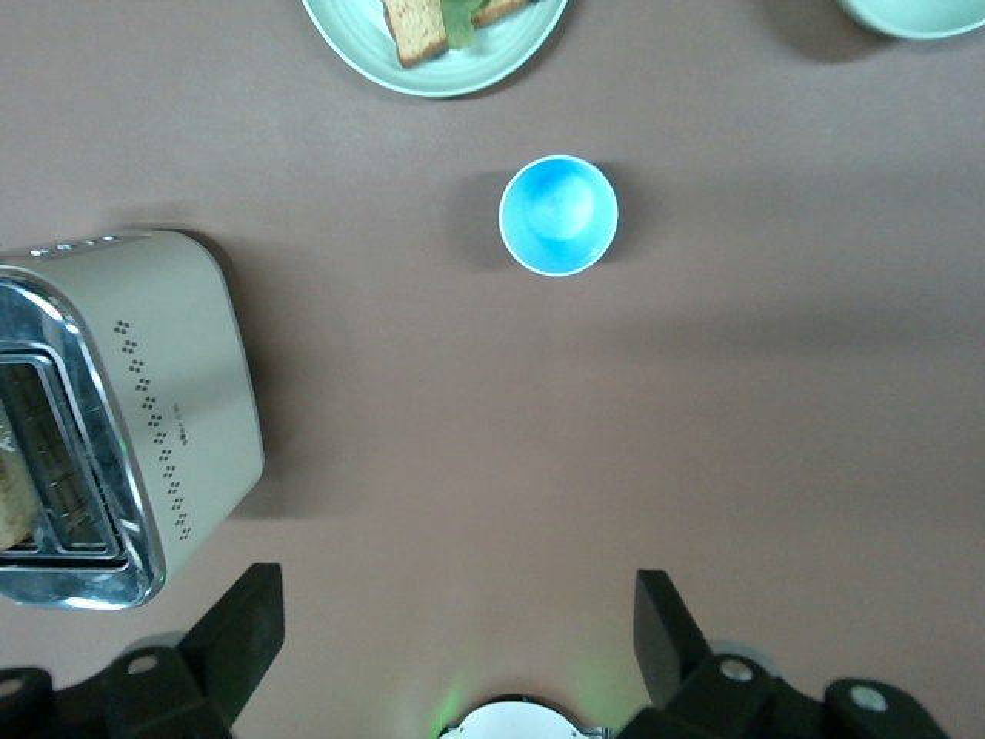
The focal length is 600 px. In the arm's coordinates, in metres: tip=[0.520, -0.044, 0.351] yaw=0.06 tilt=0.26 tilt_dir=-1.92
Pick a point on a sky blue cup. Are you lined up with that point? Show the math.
Sky blue cup: at (559, 208)
Where the gripper would land: (529, 313)
Offset right in the image ≈ 0.023 m
Offset up in the image ≈ 0.085 m
Image right, in the arm's axes = (cos(yaw), sin(yaw)) = (cos(0.06), sin(0.06)) = (0.998, 0.060)
Image up, in the arm's axes = (-sin(yaw), cos(yaw)) = (-0.060, 0.998)
Move = offset right * image right + offset up * image up = 0.023 * (0.998, 0.060) + 0.085 * (-0.060, 0.998) = (0.018, 0.086) m
Goal = tip + move = (0.520, -0.044) + (0.018, 0.086) = (0.538, 0.042) m
Length of the move = sqrt(0.018^2 + 0.086^2) = 0.088 m
Lined up (within 0.02 m)? 0.088 >= 0.02, so no
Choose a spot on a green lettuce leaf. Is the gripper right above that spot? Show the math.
Green lettuce leaf: at (464, 30)
Where the gripper would land: (529, 313)
Offset right in the image ≈ -0.042 m
Offset up in the image ≈ 0.203 m
Image right, in the arm's axes = (cos(yaw), sin(yaw)) = (cos(0.06), sin(0.06)) = (0.998, 0.060)
Image up, in the arm's axes = (-sin(yaw), cos(yaw)) = (-0.060, 0.998)
Move = offset right * image right + offset up * image up = -0.042 * (0.998, 0.060) + 0.203 * (-0.060, 0.998) = (-0.054, 0.200) m
Goal = tip + move = (0.520, -0.044) + (-0.054, 0.200) = (0.466, 0.156) m
Length of the move = sqrt((-0.054)^2 + 0.200^2) = 0.207 m
Lined up (within 0.02 m)? 0.207 >= 0.02, so no
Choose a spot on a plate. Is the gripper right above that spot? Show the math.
Plate: at (354, 30)
Where the gripper would land: (529, 313)
Offset right in the image ≈ -0.126 m
Offset up in the image ≈ 0.212 m
Image right, in the arm's axes = (cos(yaw), sin(yaw)) = (cos(0.06), sin(0.06)) = (0.998, 0.060)
Image up, in the arm's axes = (-sin(yaw), cos(yaw)) = (-0.060, 0.998)
Move = offset right * image right + offset up * image up = -0.126 * (0.998, 0.060) + 0.212 * (-0.060, 0.998) = (-0.138, 0.204) m
Goal = tip + move = (0.520, -0.044) + (-0.138, 0.204) = (0.382, 0.160) m
Length of the move = sqrt((-0.138)^2 + 0.204^2) = 0.246 m
Lined up (within 0.02 m)? 0.246 >= 0.02, so no
